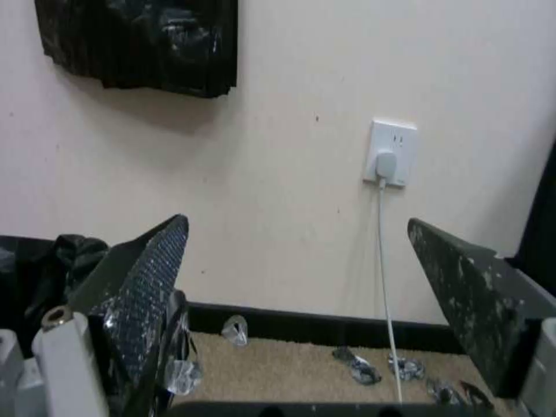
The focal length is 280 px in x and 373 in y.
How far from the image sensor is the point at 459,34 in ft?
1.543

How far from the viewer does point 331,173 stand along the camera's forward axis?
21.29 inches

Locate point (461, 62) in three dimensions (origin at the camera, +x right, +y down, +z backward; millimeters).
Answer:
(318, -193, -483)

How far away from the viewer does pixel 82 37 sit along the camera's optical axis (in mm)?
431

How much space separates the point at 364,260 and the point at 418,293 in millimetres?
142

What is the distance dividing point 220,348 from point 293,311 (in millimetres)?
169

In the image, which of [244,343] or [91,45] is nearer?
[91,45]

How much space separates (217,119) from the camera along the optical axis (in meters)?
0.514

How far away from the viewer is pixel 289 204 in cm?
56.0

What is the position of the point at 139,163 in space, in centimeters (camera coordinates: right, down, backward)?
(-26.5, -6.8, -53.7)

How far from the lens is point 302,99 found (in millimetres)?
501

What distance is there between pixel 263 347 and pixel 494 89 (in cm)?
58.3

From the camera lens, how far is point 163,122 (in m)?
0.516

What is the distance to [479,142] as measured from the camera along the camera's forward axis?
0.524 metres

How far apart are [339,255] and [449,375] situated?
317 mm

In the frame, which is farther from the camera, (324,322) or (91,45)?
(324,322)

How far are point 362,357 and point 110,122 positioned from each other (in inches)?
24.50

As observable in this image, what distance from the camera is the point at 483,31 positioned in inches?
18.45

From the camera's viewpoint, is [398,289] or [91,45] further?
[398,289]

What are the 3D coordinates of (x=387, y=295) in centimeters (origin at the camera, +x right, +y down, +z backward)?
(24.0, 14.1, -61.8)

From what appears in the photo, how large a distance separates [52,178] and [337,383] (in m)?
0.640
